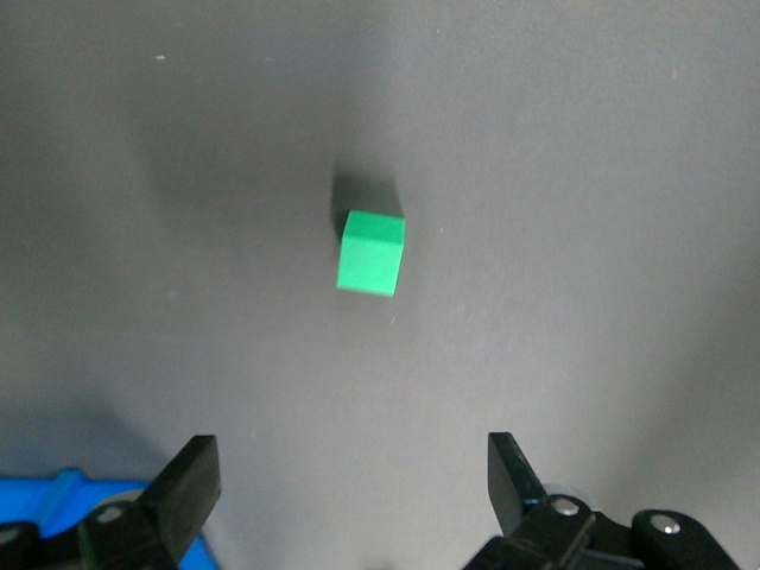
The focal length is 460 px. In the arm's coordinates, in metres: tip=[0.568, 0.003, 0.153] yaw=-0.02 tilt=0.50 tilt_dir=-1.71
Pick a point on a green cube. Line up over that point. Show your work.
Green cube: pixel (371, 252)
Going straight down, the gripper lands at: (377, 280)
Gap right in the image ≈ -0.003 m
Gap up in the image ≈ 0.018 m
Image right, in the arm's axes = (cos(yaw), sin(yaw)) = (cos(-0.02), sin(-0.02)) = (1.000, -0.020)
Image up, in the arm's axes = (-sin(yaw), cos(yaw)) = (0.020, 1.000)
Move = gap right * image right + gap up * image up = -0.003 * (1.000, -0.020) + 0.018 * (0.020, 1.000) = (-0.003, 0.018) m
Target = tip + move = (0.568, 0.003) + (-0.003, 0.018) = (0.565, 0.021) m
Length of the move = sqrt((-0.003)^2 + 0.018^2) = 0.018 m
Lined up already (within 0.02 m)? 0.018 < 0.02, so yes
